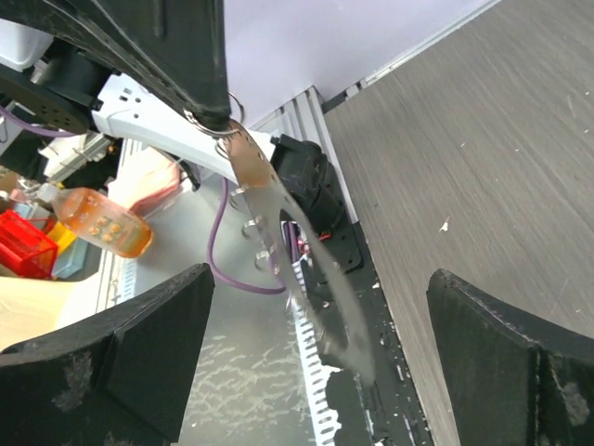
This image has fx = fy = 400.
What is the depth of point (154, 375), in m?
0.099
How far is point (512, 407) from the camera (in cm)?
8.2
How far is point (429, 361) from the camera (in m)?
0.424
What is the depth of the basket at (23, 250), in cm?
252.2
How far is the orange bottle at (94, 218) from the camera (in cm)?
70.6
